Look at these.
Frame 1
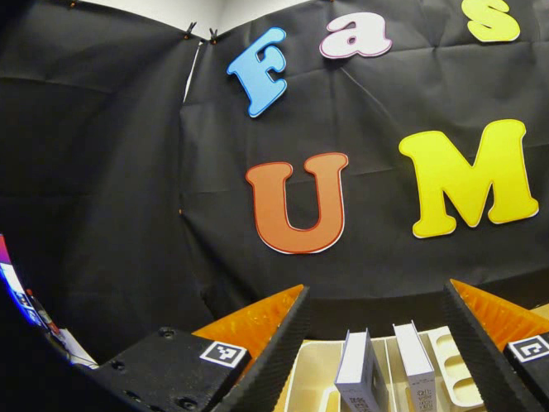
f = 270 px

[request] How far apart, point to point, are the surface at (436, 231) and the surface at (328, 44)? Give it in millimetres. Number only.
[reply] 692
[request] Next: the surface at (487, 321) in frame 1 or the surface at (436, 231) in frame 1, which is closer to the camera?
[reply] surface at (487, 321) in frame 1
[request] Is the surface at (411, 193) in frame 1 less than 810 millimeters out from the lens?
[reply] Yes
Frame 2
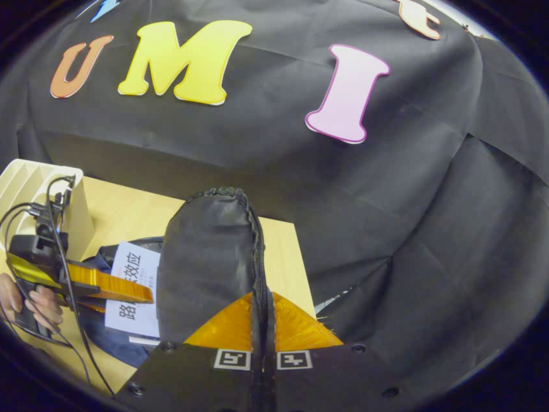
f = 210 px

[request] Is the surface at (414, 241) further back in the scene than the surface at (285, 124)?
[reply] Yes
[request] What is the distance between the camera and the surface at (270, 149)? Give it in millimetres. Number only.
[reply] 565
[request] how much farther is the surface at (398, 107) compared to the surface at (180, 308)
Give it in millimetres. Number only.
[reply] 334
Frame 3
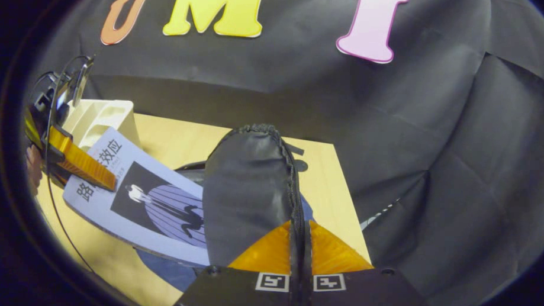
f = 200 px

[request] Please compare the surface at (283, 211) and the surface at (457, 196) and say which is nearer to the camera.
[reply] surface at (283, 211)
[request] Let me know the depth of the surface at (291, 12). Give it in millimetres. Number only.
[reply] 403
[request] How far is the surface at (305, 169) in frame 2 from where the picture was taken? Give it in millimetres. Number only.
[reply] 605
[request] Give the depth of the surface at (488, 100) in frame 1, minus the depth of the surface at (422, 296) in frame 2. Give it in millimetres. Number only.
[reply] -127
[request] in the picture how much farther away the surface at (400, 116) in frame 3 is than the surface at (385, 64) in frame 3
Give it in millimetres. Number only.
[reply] 98
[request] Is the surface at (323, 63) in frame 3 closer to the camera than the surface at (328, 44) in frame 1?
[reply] Yes
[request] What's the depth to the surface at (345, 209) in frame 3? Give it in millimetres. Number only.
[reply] 482
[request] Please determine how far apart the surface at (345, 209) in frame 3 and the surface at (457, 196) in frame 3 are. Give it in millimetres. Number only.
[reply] 459
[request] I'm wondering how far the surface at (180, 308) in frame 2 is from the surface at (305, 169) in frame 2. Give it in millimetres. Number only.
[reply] 542
